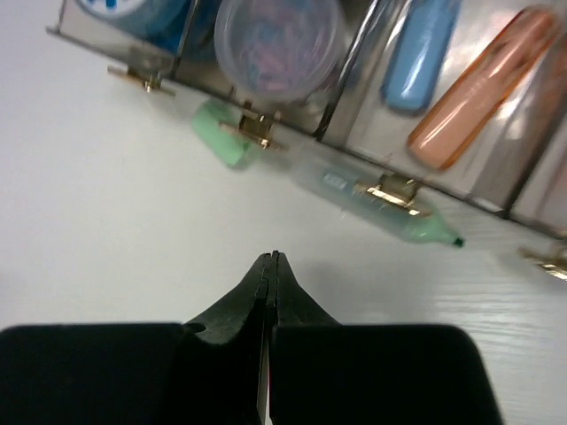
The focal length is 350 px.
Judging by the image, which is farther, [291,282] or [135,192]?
[135,192]

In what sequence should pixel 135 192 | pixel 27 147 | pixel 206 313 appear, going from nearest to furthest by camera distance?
pixel 206 313 → pixel 135 192 → pixel 27 147

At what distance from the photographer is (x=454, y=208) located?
0.192m

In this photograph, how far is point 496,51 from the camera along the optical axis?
0.162 meters

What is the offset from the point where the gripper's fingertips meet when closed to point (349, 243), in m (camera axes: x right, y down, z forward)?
(0.044, -0.002, 0.063)

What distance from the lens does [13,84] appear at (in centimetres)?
27.6

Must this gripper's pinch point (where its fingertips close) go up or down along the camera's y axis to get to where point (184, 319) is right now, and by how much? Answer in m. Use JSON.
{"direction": "down", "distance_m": 0.057}

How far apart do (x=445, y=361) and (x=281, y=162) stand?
0.634 feet

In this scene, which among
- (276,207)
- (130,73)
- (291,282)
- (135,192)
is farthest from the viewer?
(135,192)

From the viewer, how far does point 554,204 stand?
17.6 cm

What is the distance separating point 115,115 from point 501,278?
27.0 centimetres

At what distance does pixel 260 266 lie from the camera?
12.3cm

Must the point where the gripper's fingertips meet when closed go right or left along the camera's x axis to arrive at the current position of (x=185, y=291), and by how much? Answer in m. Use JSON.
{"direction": "left", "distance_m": 0.067}

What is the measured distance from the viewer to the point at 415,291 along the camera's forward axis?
0.204 meters

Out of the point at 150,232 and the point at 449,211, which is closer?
the point at 449,211

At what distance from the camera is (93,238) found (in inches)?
10.72

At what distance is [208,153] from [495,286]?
189mm

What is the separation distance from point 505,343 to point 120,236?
10.34 inches

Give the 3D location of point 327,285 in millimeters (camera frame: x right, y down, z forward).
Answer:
(26, 44, 220)

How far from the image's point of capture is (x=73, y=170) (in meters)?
0.269

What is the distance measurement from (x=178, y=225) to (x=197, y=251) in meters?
0.023

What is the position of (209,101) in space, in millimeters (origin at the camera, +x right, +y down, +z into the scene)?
(-47, -71, 218)

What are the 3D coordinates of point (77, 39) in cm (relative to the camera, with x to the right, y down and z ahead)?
(-15.0, -12.7, 24.9)

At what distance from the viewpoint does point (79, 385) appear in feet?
0.100

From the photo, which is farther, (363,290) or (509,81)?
(363,290)

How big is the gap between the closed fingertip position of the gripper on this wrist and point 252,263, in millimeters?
87

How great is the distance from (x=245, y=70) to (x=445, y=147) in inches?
4.01
